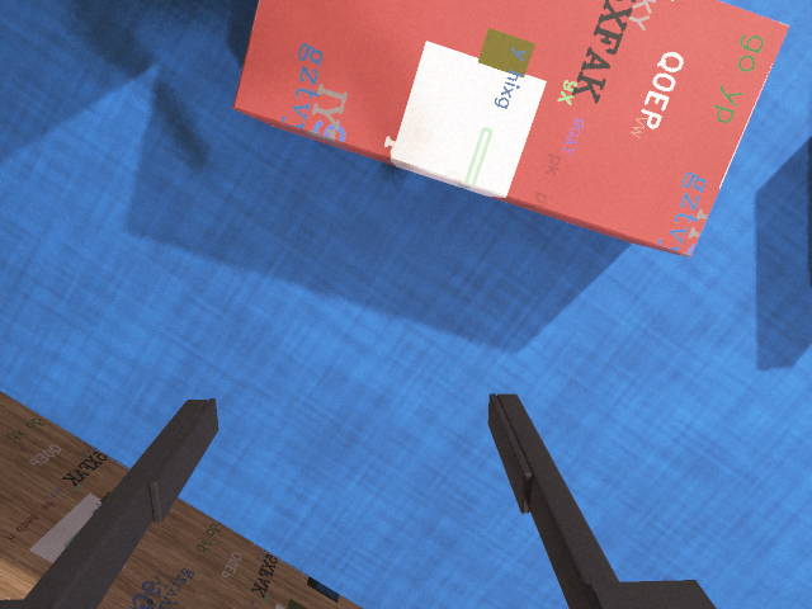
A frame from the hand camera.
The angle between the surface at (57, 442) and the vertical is 0 degrees.
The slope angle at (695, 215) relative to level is 0 degrees.
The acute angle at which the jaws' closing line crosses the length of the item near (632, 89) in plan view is 18 degrees.
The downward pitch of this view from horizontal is 78 degrees.
